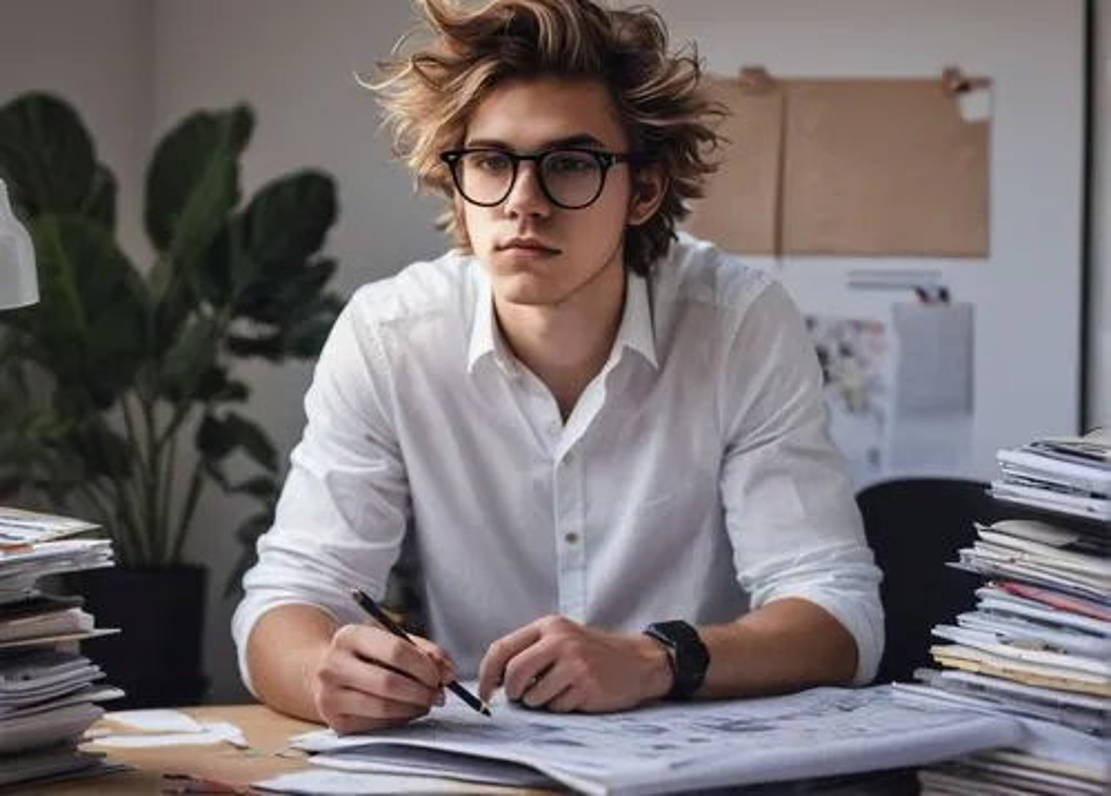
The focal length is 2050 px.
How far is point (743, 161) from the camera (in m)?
3.684
